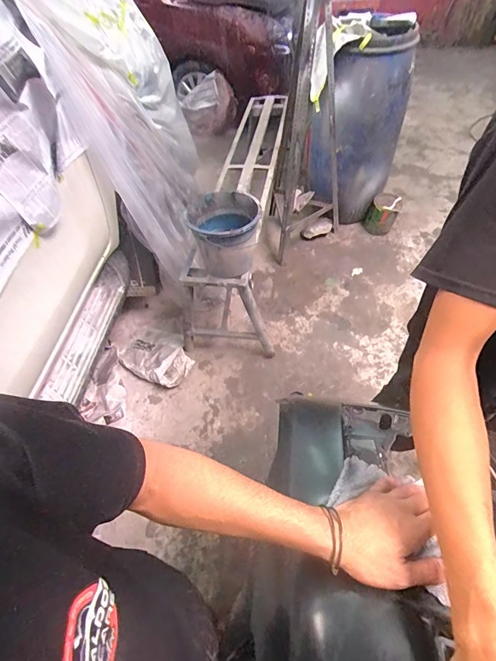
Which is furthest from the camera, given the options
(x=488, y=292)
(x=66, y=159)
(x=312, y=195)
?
(x=312, y=195)

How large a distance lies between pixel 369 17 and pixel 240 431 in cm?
168.5

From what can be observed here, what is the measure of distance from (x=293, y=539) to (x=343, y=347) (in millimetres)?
1443

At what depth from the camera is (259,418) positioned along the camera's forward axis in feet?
5.093

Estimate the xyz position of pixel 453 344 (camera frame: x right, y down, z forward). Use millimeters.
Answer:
(226, 15, 400)

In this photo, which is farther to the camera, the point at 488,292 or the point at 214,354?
the point at 214,354

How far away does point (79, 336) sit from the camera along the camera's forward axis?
1.230 meters

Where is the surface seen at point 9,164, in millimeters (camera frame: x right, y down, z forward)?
(-506, -351, 770)

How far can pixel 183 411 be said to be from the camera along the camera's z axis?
1.575 meters

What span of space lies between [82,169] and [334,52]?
1022mm

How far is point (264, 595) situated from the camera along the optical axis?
47.2 centimetres

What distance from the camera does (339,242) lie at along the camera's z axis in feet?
7.162

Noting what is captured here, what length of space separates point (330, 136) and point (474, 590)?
1.757 meters

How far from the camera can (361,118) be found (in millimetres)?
1617

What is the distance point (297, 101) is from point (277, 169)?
0.464 m

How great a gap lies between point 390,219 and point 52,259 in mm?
1750

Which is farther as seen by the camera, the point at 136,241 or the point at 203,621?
the point at 136,241

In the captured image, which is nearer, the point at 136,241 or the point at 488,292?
the point at 488,292

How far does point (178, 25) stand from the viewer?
2017mm

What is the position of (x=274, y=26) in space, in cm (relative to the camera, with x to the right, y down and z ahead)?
(16.0, -181.7, 217.4)

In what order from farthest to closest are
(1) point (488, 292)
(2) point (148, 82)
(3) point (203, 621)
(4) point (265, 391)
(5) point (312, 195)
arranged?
1. (5) point (312, 195)
2. (4) point (265, 391)
3. (2) point (148, 82)
4. (3) point (203, 621)
5. (1) point (488, 292)

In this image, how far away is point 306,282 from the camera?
2.099 m

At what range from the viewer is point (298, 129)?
150.6cm
